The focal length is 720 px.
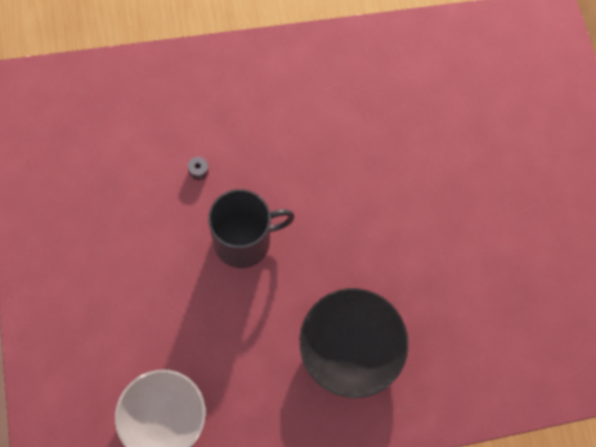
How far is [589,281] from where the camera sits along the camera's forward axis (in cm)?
107.8

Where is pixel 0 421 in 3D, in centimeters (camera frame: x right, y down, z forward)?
(-45.5, 30.4, 112.3)

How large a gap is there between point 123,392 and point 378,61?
644 millimetres

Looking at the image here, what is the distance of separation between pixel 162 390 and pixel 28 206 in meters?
0.337

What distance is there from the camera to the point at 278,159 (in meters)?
1.116

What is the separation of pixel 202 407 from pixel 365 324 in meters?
0.256

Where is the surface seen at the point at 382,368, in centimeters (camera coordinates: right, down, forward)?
(11.9, 20.4, 100.7)

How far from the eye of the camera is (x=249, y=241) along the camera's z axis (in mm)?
1069

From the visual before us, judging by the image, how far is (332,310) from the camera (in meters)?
1.028

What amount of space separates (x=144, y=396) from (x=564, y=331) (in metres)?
0.613

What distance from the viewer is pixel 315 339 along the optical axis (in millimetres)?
1019

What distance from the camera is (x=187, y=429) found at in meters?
0.978

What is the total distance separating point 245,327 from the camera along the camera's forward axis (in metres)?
1.033

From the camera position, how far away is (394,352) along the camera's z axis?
1.006 metres

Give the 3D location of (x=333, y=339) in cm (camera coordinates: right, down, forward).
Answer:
(5.2, 16.6, 102.9)

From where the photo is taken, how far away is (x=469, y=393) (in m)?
1.018
